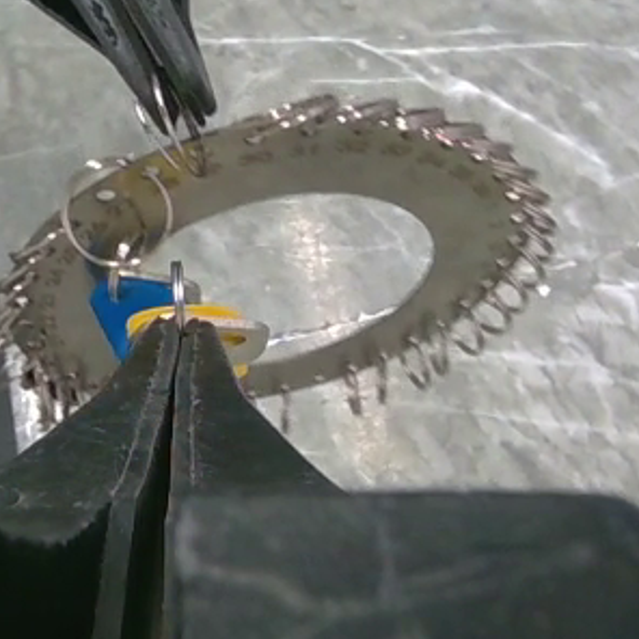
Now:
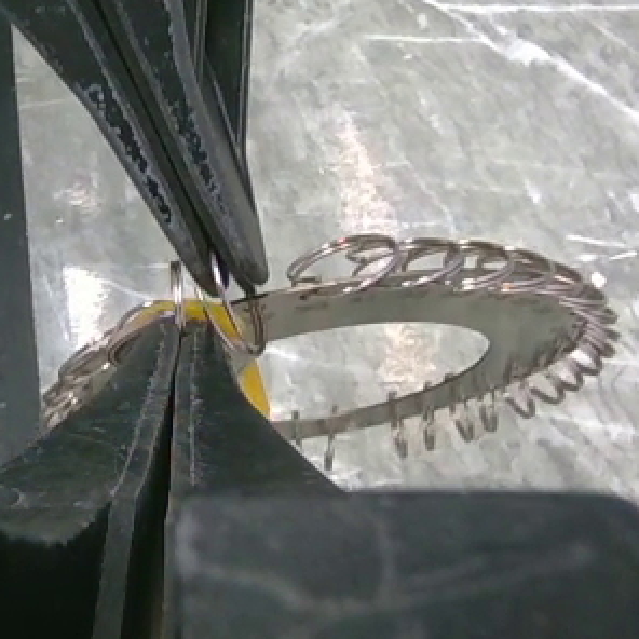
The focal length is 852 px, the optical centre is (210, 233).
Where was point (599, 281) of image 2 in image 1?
[544, 291]
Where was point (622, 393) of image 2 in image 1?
[576, 393]
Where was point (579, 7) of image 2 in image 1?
[503, 46]
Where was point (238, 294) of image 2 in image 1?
moved
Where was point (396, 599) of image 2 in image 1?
on the gripper
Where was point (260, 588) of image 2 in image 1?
on the gripper
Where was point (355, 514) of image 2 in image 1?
on the gripper
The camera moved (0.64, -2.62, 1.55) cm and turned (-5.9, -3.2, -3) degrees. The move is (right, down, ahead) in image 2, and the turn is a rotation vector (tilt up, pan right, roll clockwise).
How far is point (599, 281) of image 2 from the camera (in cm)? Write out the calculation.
Match in image 1: (544, 291)
Lens distortion: small
Without the rotation = (544, 291) rotated by (5.9, 3.2, 3) degrees = (598, 223)
Parallax in y = 223 − 281 = -58 px
Pixels from centre = 223 − 233 = -10 px
Depth = (focal length × move down − pixels from centre × move ahead) / parallax = (852 × (-2.62) − (-10) × 1.55) / (-58) = (-2232.24 − (-15.5)) / (-58) = -2216.74 / (-58) = 38.2 cm
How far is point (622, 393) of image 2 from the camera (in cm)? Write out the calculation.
Match in image 1: (576, 393)
Lens distortion: small
Without the rotation = (576, 393) rotated by (5.9, 3.2, 3) degrees = (621, 327)
Parallax in y = 327 − 393 = -66 px
Pixels from centre = 327 − 233 = 94 px
Depth = (focal length × move down − pixels from centre × move ahead) / parallax = (852 × (-2.62) − 94 × 1.55) / (-66) = (-2232.24 − 145.7) / (-66) = -2377.94 / (-66) = 36.0 cm
